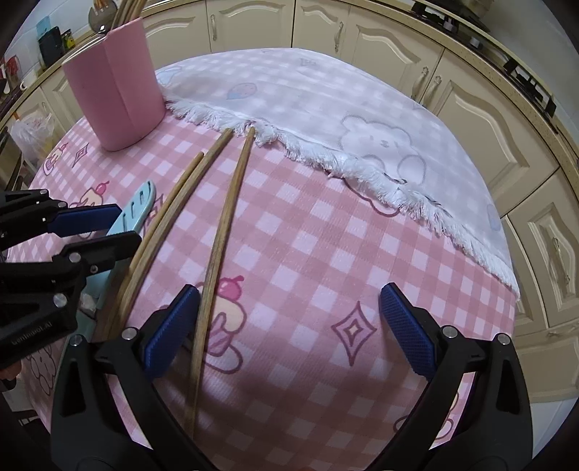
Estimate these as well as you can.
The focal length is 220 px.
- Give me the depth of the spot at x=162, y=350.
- About 6.6 centimetres.
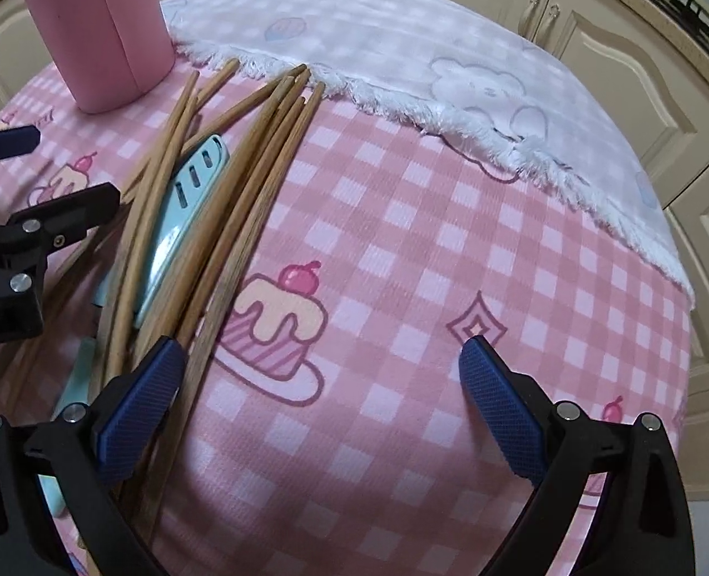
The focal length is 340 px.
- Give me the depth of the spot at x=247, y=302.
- About 12.4 centimetres.
